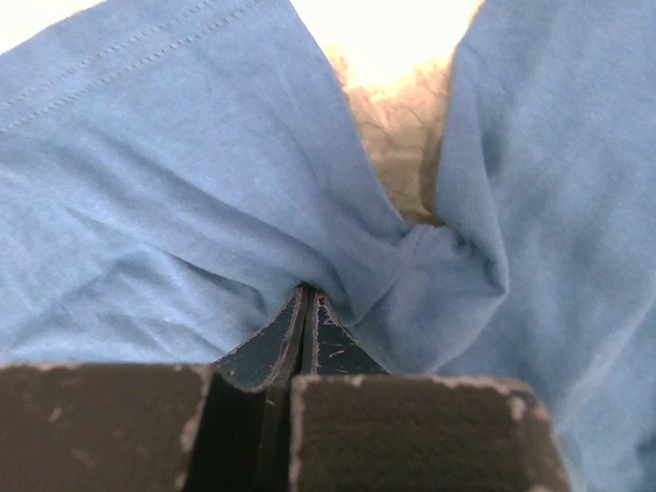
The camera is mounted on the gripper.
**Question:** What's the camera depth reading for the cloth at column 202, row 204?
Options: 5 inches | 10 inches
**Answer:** 5 inches

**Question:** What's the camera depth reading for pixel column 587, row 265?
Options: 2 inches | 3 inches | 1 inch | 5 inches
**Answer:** 5 inches

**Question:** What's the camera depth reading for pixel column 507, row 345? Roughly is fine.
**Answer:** 6 inches

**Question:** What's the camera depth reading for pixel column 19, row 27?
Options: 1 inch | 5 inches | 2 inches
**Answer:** 5 inches

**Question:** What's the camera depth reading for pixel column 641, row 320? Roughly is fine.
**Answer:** 6 inches

